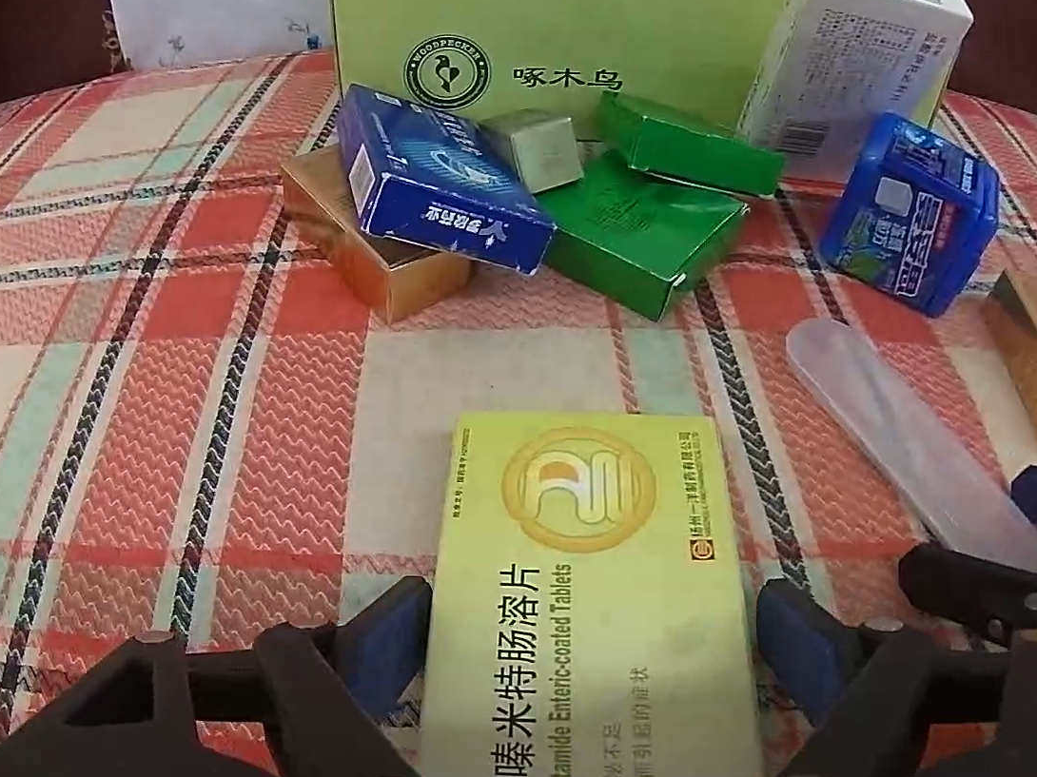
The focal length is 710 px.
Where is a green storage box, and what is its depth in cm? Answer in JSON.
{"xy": [548, 33], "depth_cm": 25.4}
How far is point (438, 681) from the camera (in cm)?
12.5
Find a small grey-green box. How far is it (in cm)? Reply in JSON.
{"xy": [538, 152], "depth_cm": 22.6}
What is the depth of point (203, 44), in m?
0.360
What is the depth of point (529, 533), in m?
0.146
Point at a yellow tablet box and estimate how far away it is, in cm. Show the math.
Pixel: (596, 594)
Edge pixels: (432, 599), (747, 604)
Span in the image = sqrt((747 - 432)^2 + (604 - 599)^2) = 315 px
Actual span ≈ 6.3 cm
Distance from the camera = focal length * actual span / span in the image = 710 * 6.3 / 315 = 14.2 cm
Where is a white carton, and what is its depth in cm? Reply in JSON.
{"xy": [862, 52], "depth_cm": 22.5}
